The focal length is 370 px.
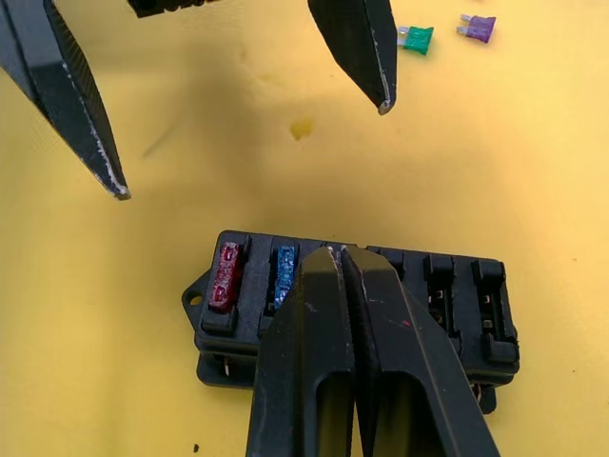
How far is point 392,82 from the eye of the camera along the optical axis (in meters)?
0.097

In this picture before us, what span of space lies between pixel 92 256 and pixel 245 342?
6.8 cm

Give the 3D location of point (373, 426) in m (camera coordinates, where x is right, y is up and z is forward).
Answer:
(0.011, -0.033, 0.064)

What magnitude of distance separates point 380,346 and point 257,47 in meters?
0.169

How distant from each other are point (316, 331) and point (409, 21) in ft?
0.641

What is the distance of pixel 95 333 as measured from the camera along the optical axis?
12.1cm

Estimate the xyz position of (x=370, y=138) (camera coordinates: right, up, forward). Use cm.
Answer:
(2.8, 4.0, 16.4)

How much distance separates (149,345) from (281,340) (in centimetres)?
7.4

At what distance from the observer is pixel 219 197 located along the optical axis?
0.147m

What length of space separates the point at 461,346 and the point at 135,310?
0.103 metres

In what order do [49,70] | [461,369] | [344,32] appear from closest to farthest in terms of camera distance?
[461,369], [49,70], [344,32]

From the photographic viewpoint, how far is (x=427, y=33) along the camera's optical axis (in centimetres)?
18.9

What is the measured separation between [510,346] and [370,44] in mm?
90

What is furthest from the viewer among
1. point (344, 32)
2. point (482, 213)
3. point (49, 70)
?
point (482, 213)

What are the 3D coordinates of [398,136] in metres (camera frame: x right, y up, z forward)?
(0.041, 0.042, 0.165)

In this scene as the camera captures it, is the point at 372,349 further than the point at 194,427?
No

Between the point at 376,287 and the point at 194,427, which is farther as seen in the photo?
the point at 194,427

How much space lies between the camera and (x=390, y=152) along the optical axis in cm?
16.1

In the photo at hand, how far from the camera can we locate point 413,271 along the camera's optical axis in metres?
0.118

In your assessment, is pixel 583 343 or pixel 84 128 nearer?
pixel 84 128

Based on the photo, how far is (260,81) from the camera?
17.5 cm

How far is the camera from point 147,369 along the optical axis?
0.118 m

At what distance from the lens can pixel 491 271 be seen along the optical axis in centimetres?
11.4
